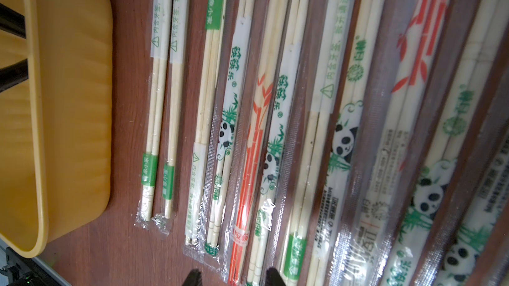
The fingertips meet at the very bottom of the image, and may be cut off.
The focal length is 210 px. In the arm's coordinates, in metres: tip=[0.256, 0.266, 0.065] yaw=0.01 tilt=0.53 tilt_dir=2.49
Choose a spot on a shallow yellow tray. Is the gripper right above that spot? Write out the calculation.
Shallow yellow tray: pixel (35, 133)
Where the gripper would land: (271, 235)
Gap right in the image ≈ -0.143 m
Gap up in the image ≈ 0.061 m
Image right, in the arm's axes = (cos(yaw), sin(yaw)) = (cos(0.01), sin(0.01)) = (1.000, 0.010)
Image up, in the arm's axes = (-sin(yaw), cos(yaw)) = (-0.010, 1.000)
Move = gap right × image right + gap up × image up = -0.143 × (1.000, 0.010) + 0.061 × (-0.010, 1.000) = (-0.144, 0.060) m
Goal = tip + move = (0.256, 0.266) + (-0.144, 0.060) = (0.112, 0.326) m
Distance to move = √((-0.144)² + 0.060²) = 0.156 m
Lined up (within 0.02 m)? 0.156 ≥ 0.02, so no
